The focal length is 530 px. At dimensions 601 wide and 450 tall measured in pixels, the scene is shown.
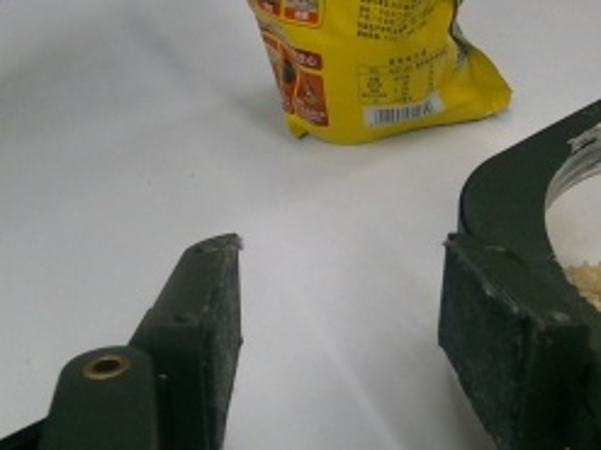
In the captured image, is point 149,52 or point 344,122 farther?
point 149,52

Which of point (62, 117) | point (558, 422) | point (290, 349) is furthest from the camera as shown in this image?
point (62, 117)

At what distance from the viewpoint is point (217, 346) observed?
0.266ft

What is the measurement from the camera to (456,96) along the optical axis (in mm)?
221

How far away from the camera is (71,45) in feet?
1.138

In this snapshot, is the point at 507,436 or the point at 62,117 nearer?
the point at 507,436

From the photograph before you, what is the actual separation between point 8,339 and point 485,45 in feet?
0.850

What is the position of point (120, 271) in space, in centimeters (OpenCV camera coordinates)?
(-7.7, 2.0, 22.5)

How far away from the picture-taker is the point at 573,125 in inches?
4.49

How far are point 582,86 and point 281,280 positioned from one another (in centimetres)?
16.0

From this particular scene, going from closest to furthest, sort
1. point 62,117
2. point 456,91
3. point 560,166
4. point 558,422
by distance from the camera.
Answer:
1. point 558,422
2. point 560,166
3. point 456,91
4. point 62,117

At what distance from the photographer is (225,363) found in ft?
0.285

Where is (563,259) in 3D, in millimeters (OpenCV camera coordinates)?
(93, 12, 186)

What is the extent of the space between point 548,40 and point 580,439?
0.793 ft

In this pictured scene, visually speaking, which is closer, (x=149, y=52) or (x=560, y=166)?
(x=560, y=166)

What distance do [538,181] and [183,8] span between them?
29.9cm

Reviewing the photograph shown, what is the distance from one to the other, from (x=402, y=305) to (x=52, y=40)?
0.302 meters

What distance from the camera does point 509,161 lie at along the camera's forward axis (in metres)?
0.111

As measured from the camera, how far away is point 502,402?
0.077 m

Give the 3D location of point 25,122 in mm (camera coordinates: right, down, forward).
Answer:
(-158, -59, 306)

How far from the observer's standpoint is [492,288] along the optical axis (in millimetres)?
80

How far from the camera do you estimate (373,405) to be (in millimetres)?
168

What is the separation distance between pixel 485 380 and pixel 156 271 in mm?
165
